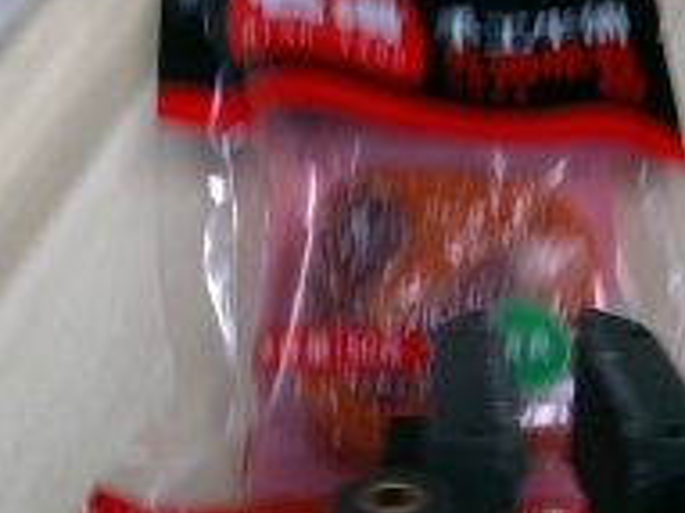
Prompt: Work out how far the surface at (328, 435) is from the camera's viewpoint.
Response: 5.0in.

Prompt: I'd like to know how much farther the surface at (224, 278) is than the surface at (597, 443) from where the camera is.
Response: 3.0in.

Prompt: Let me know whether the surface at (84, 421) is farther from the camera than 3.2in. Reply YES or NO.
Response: YES.

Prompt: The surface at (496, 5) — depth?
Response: 7.3in.

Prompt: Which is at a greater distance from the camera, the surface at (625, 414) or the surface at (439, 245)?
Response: The surface at (439, 245).

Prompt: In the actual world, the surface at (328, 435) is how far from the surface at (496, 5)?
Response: 4.4in.

